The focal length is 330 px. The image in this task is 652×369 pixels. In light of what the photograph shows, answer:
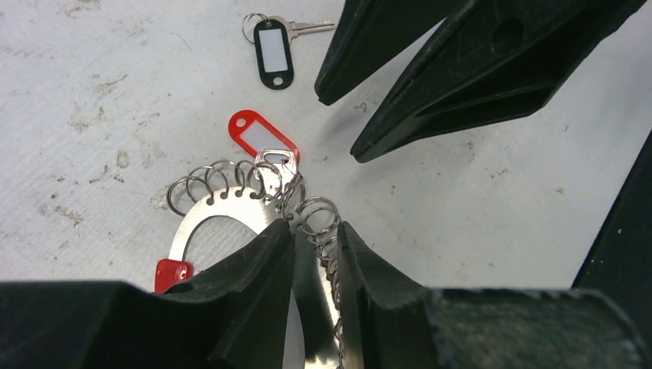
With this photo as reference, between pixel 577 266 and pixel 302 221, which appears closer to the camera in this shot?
pixel 302 221

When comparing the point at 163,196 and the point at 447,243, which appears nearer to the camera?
the point at 163,196

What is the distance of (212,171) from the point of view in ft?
0.629

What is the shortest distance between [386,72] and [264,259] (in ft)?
0.579

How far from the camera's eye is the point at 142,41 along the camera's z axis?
0.670 feet

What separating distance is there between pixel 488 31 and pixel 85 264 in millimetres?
204

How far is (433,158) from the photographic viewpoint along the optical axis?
218mm

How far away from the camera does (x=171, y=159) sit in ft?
0.623

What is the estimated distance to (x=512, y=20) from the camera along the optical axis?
3.40 inches

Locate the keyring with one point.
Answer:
[204,219]

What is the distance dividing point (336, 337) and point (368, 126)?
0.116m

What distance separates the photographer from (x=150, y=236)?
178 millimetres

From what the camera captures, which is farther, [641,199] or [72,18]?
[641,199]

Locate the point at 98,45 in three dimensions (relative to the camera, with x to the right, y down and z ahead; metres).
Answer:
(-0.137, -0.086, 0.199)

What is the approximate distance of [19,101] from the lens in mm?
184

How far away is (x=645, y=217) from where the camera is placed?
23.5 centimetres

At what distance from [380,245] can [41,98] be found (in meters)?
0.212

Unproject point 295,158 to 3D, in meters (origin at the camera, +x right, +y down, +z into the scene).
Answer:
(-0.017, -0.018, 0.201)
